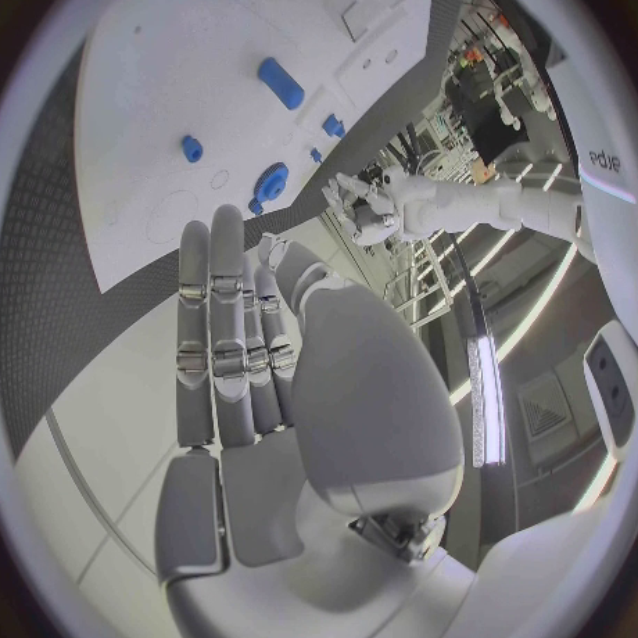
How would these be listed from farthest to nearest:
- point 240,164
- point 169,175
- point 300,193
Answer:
point 300,193
point 240,164
point 169,175

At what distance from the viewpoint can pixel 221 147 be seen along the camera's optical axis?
5.28 inches

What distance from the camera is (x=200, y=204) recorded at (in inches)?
7.10

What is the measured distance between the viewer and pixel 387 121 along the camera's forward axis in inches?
14.14

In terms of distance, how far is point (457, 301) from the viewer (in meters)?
2.292

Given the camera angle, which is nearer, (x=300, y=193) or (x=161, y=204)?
(x=161, y=204)

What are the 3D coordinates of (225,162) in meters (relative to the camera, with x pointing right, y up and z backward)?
(-0.100, 0.133, -0.158)

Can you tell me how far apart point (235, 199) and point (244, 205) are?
3.5cm

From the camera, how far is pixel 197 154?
0.337 feet

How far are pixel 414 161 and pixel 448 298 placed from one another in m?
0.852

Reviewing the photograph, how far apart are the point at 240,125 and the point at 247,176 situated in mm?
87

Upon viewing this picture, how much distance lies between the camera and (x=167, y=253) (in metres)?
0.192

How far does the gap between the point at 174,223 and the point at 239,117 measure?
122mm

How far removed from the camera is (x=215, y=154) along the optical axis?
136 mm

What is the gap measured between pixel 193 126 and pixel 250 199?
17.6 centimetres

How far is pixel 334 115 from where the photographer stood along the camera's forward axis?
212 mm

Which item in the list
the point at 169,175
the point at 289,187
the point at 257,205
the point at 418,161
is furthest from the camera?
the point at 418,161

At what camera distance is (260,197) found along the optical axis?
25.4 cm

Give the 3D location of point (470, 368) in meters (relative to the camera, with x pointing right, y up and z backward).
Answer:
(0.535, -0.142, -0.525)

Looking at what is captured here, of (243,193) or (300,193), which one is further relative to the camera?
(300,193)

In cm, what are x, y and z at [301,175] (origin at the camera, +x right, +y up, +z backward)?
(-3.4, 22.9, -32.9)

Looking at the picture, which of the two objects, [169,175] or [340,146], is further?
[340,146]

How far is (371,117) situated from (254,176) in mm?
280
